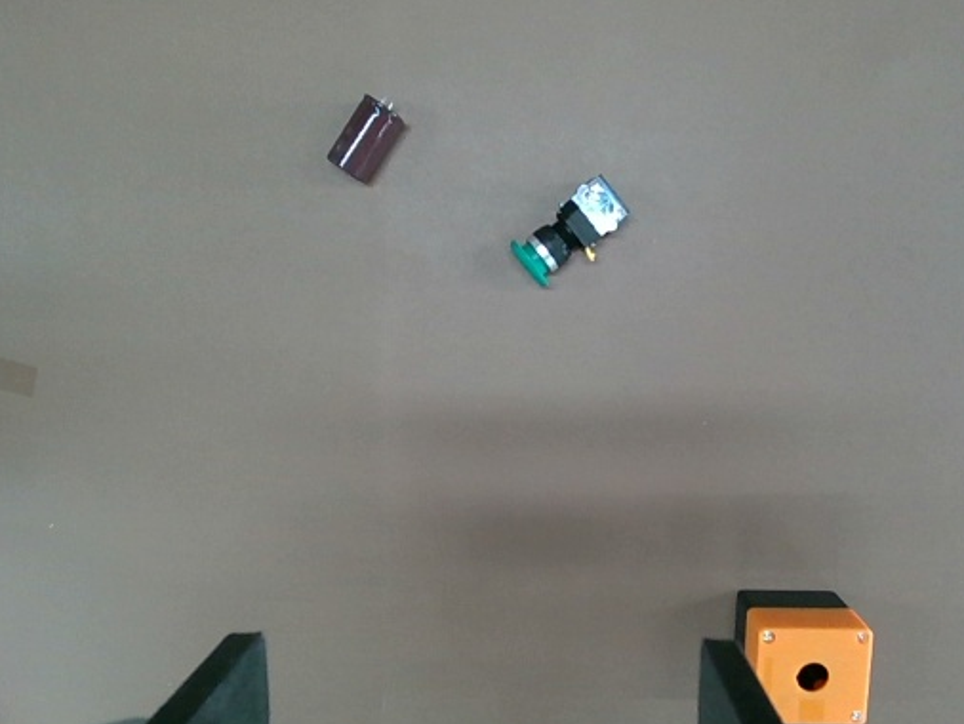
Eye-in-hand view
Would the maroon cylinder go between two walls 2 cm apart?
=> No
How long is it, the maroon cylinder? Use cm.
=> 5.4
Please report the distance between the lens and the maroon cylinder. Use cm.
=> 48.9
